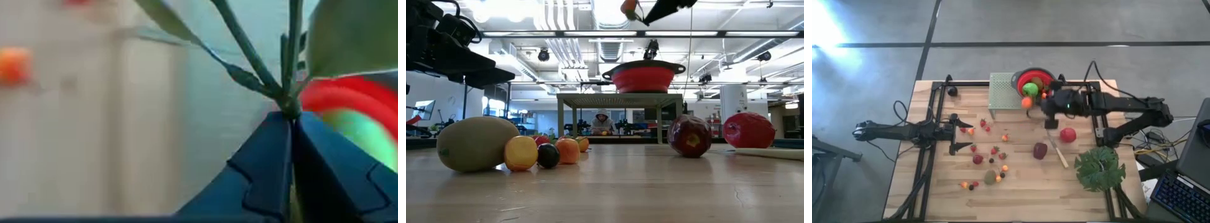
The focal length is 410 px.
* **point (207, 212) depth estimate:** 62 mm
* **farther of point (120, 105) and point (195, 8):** Point (195, 8)
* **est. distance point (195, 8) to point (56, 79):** 179 mm
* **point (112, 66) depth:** 422 mm
